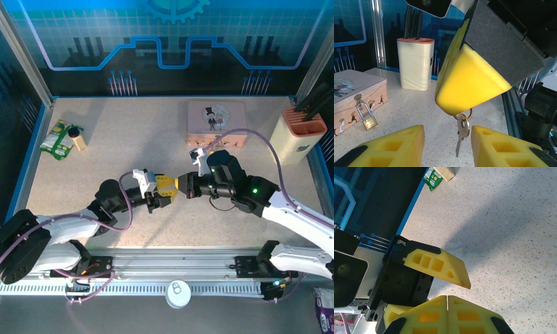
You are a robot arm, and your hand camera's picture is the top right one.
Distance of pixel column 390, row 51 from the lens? 805 mm
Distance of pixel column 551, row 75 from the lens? 327 mm
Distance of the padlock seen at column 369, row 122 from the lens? 357 mm
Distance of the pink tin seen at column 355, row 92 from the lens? 359 mm
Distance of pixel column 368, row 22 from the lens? 706 mm
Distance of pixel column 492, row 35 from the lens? 77 mm
